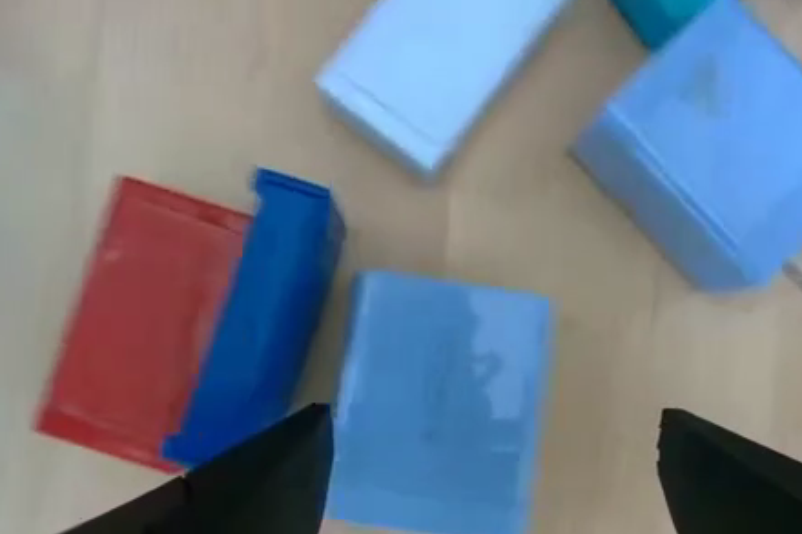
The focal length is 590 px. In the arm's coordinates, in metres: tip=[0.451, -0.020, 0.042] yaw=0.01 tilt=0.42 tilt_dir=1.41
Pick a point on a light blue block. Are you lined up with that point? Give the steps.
Light blue block: pixel (442, 405)
Where the gripper would land: (477, 421)
Error right in the picture ≈ -0.008 m
Error up in the picture ≈ 0.004 m
Picture right, in the arm's axes = (cos(yaw), sin(yaw)) = (cos(0.01), sin(0.01)) = (1.000, 0.010)
Picture up, in the arm's axes = (-sin(yaw), cos(yaw)) = (-0.010, 1.000)
Move = error right · picture right + error up · picture up = -0.008 · (1.000, 0.010) + 0.004 · (-0.010, 1.000) = (-0.008, 0.004) m
Goal = tip + move = (0.451, -0.020) + (-0.008, 0.004) = (0.443, -0.016) m
Distance to move = √((-0.008)² + 0.004²) = 0.009 m
Lined up (within 0.02 m)? 0.009 < 0.02, so yes
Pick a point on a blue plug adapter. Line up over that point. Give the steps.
Blue plug adapter: pixel (724, 143)
Where the gripper would land: (477, 421)
Error right in the picture ≈ 0.056 m
Error up in the picture ≈ 0.062 m
Picture right, in the arm's axes = (cos(yaw), sin(yaw)) = (cos(0.01), sin(0.01)) = (1.000, 0.010)
Picture up, in the arm's axes = (-sin(yaw), cos(yaw)) = (-0.010, 1.000)
Move = error right · picture right + error up · picture up = 0.056 · (1.000, 0.010) + 0.062 · (-0.010, 1.000) = (0.055, 0.063) m
Goal = tip + move = (0.451, -0.020) + (0.055, 0.063) = (0.506, 0.043) m
Distance to move = √(0.055² + 0.063²) = 0.084 m
Already lined up (within 0.02 m)? 0.084 ≥ 0.02, so no
